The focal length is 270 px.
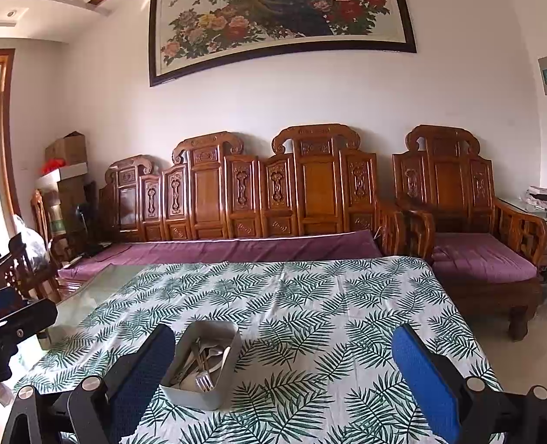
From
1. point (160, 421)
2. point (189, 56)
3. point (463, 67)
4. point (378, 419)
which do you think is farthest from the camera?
point (189, 56)

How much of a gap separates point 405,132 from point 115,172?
211.0 cm

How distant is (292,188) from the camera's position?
1587mm

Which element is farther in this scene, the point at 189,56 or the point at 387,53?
the point at 189,56

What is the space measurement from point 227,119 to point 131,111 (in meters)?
0.843

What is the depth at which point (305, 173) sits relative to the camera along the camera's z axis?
5.135 ft

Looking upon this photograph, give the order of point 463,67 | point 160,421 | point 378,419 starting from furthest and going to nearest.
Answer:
1. point 463,67
2. point 160,421
3. point 378,419

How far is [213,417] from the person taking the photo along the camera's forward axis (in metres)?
0.365

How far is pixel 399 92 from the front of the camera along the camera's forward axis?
137.9cm

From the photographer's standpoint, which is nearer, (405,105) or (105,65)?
(405,105)

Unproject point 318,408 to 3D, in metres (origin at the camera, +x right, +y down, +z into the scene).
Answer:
(0.074, 0.311, 0.366)

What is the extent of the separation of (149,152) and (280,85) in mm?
1055

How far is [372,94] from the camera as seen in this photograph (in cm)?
142.3

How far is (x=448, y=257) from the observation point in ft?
3.251

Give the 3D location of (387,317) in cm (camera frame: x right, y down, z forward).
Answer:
(28.1, 22.8, 58.6)

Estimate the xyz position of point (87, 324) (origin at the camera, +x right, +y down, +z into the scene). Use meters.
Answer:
(-0.598, 0.302, 0.656)

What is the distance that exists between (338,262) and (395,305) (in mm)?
307

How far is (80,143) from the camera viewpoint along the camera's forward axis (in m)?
1.860

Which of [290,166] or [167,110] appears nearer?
[290,166]

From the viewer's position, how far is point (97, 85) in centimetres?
177.2

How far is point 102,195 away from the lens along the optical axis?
6.309 feet

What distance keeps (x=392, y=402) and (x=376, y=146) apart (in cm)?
144.3

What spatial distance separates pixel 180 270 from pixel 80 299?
0.435 metres
